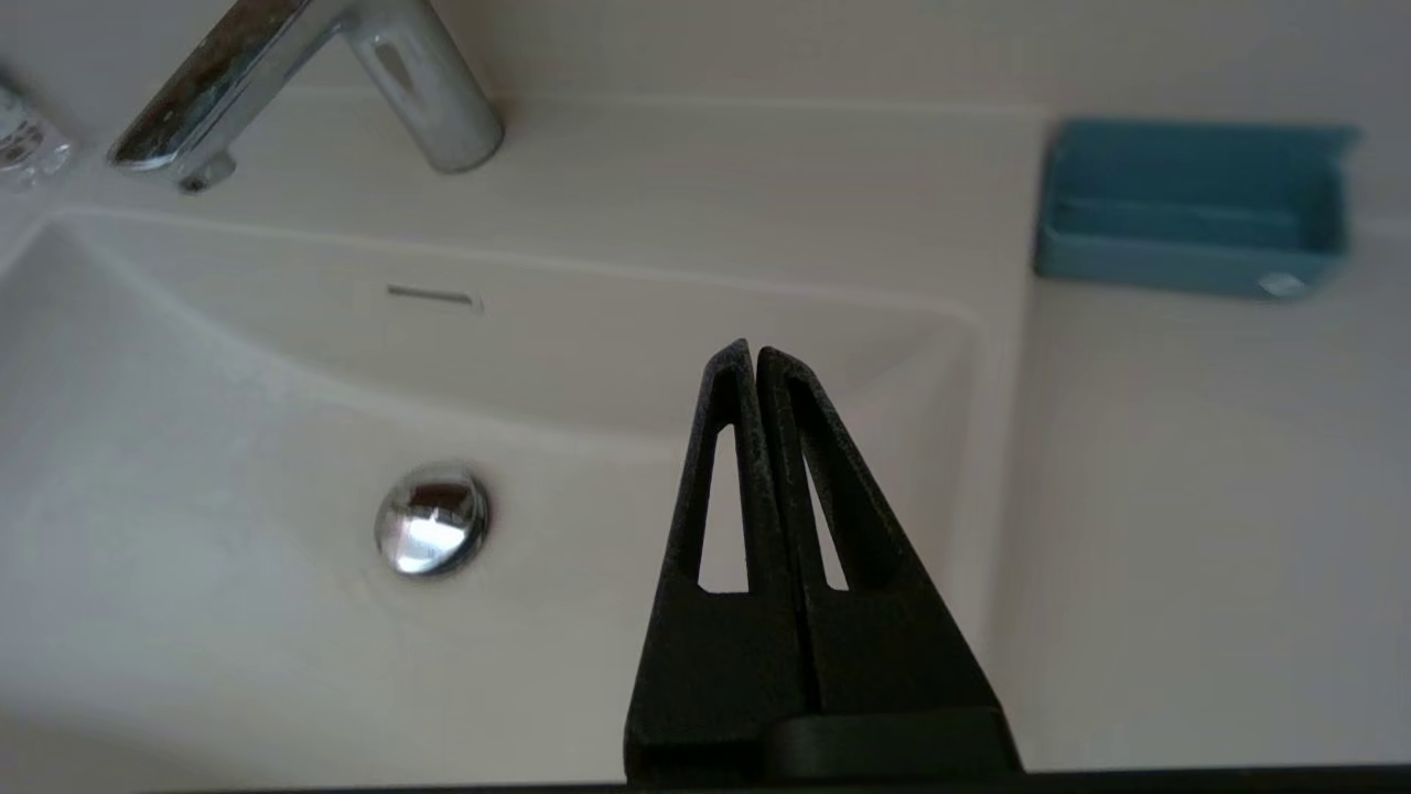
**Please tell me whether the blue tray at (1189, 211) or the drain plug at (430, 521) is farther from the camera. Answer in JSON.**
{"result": "drain plug"}

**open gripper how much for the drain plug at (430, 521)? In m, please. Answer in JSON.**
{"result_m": 0.070}

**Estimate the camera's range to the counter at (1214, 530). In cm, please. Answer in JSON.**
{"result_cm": 28.9}

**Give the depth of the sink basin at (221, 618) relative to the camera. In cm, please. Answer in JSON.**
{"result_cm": 42.6}

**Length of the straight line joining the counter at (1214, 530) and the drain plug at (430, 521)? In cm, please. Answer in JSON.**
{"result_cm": 39.7}

